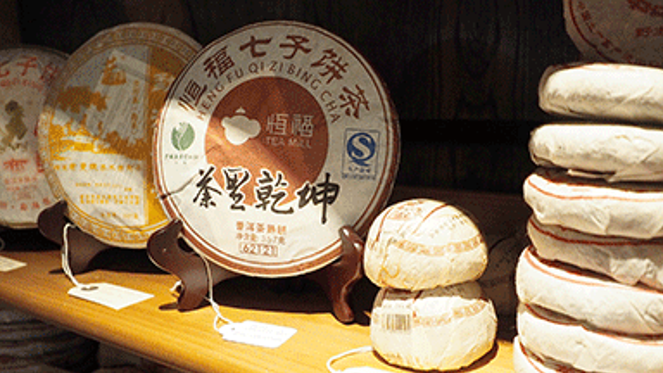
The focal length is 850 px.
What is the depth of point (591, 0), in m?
0.601
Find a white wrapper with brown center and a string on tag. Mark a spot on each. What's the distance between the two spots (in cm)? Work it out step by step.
White wrapper with brown center: at (434, 327), depth ≈ 64.5 cm
String on tag: at (211, 299), depth ≈ 79.0 cm
Offset across the image ≈ 19.0 cm
Depth offset = 79.0 - 64.5 = 14.5 cm
Straight-line distance = sqrt(offset across the image^2 + depth offset^2) = sqrt(19.0^2 + 14.5^2) = 23.9 cm
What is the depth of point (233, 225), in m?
0.786
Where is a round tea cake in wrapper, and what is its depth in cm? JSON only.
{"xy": [275, 149], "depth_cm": 77.8}
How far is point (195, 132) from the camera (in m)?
0.803
